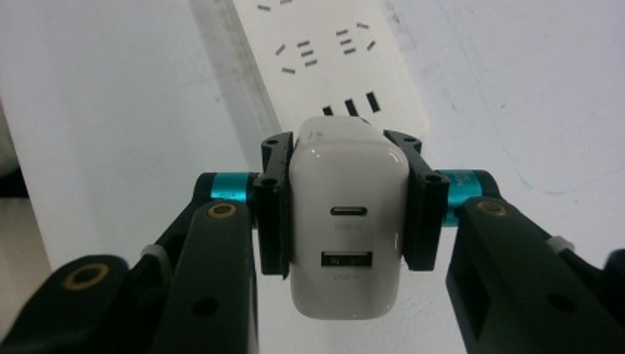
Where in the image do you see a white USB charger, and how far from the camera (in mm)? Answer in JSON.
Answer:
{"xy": [347, 221], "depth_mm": 93}

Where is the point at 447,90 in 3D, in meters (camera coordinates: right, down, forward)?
(0.098, -0.062, 0.231)

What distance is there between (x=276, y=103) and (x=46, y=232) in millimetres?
155

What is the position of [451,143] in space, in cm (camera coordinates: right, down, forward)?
(9.9, -2.3, 22.6)

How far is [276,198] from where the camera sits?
0.083 meters

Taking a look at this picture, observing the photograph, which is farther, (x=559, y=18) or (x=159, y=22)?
(x=559, y=18)

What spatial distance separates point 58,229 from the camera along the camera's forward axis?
0.188 meters

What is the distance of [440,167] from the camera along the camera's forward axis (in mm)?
222

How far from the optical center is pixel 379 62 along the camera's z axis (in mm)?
195

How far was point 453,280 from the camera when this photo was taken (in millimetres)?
80

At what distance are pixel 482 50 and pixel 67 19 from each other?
0.946 ft

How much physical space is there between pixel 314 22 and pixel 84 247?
0.628ft

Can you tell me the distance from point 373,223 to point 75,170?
191 millimetres

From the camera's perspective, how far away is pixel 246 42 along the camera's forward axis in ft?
0.633

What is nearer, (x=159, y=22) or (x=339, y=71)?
(x=339, y=71)

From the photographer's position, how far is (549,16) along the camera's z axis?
0.825ft

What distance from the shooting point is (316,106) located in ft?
0.610

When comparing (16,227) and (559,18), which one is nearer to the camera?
(559,18)
